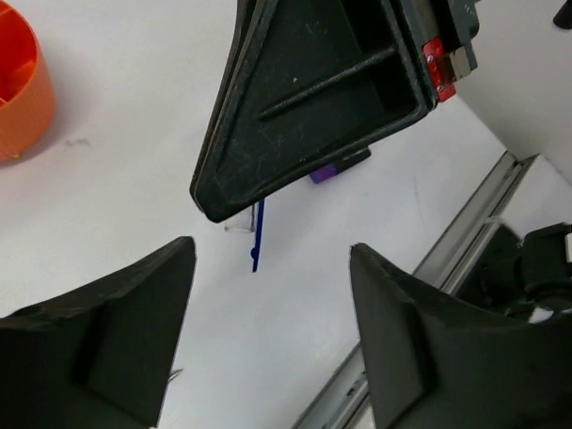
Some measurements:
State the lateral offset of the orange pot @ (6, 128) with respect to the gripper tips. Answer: left 24.6 cm
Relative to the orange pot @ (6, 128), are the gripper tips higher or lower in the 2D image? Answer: lower
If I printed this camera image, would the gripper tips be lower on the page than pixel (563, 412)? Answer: no
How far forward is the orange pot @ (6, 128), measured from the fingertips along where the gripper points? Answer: around 17.8 cm
